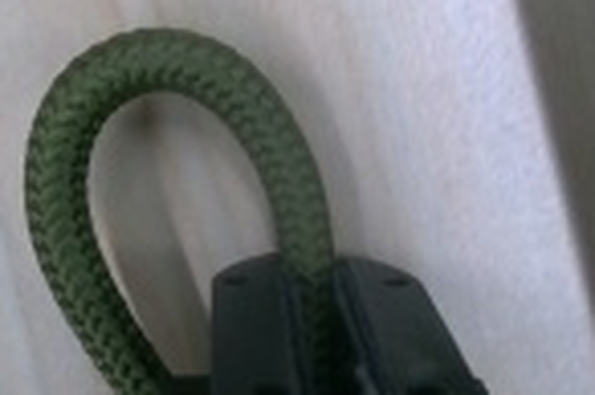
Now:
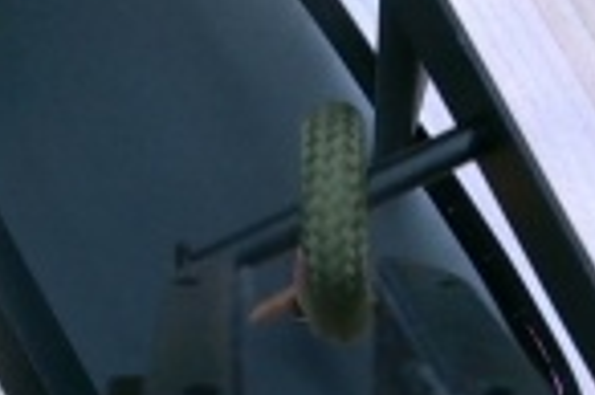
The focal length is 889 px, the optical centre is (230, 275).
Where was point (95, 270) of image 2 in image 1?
out of view
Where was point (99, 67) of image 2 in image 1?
out of view
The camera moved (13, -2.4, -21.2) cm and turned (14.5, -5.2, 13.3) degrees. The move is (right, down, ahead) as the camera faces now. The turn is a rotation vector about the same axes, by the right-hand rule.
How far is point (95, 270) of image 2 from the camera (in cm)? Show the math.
Same point in image 1: out of view, so can't triangulate
Depth by eye ≈ 30.9 cm
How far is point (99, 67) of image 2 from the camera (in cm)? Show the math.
Same point in image 1: out of view, so can't triangulate
Depth by eye ≈ 31.2 cm
